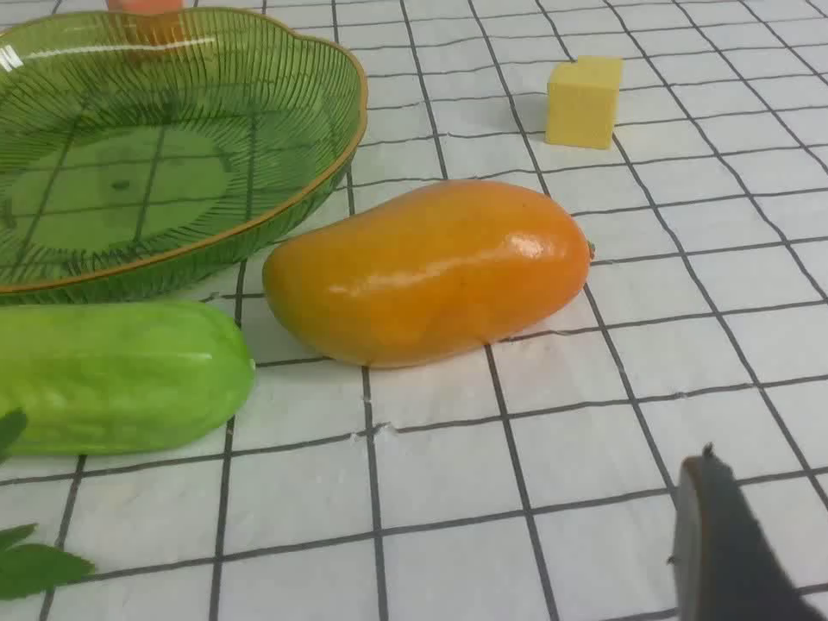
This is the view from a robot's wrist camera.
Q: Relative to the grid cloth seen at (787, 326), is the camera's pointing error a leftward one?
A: Yes.
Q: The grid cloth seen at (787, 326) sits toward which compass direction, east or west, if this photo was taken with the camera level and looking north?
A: East.
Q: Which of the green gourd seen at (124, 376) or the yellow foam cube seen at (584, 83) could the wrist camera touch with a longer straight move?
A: The yellow foam cube.
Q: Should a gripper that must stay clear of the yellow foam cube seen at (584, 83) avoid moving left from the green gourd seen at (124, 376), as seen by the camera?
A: No.
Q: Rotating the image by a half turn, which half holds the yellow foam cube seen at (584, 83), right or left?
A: Left.
